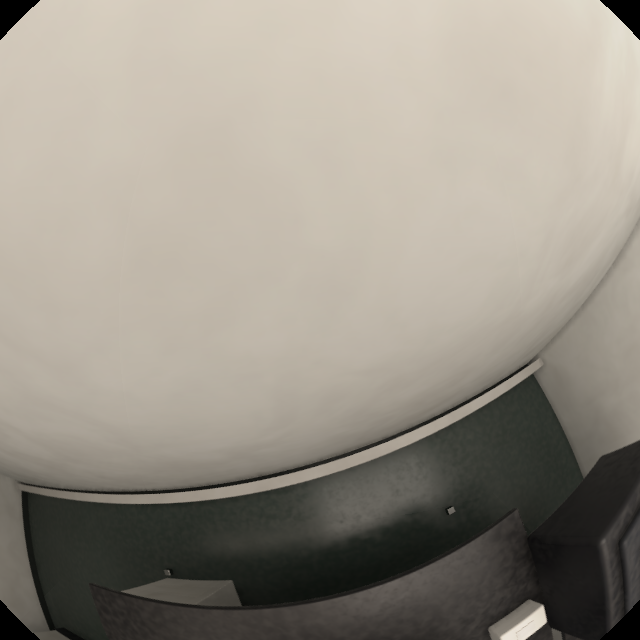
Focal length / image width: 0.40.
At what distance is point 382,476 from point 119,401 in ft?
5.230

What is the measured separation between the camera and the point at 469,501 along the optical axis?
1217mm

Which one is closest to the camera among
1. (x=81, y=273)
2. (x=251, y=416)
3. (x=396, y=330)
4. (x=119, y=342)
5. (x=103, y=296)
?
(x=81, y=273)

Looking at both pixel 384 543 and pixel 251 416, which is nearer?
pixel 251 416

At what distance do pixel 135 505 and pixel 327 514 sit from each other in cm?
153.0

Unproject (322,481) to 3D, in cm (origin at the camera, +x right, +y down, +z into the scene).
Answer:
(1.6, 105.4, 144.3)

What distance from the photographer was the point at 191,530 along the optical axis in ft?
3.967

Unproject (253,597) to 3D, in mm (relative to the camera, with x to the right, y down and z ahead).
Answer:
(-435, 1814, 916)

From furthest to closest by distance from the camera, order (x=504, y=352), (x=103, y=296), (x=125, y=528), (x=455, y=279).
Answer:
(x=125, y=528) → (x=504, y=352) → (x=455, y=279) → (x=103, y=296)

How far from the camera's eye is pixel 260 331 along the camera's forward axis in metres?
0.315

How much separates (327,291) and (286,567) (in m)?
1.799

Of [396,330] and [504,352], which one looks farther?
[504,352]

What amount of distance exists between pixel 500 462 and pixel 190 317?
2087 mm

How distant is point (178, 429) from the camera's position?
49.4cm

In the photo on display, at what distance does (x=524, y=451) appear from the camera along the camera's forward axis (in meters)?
1.332

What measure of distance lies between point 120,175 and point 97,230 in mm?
54

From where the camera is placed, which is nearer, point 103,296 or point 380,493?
point 103,296

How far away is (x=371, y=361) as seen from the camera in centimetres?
48.6

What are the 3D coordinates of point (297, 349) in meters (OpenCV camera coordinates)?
(-0.033, 0.043, 0.373)

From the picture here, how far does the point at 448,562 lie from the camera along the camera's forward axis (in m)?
0.558

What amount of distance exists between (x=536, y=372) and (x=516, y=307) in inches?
71.45

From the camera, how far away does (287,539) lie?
1.204 m

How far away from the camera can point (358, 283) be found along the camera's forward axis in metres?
0.302
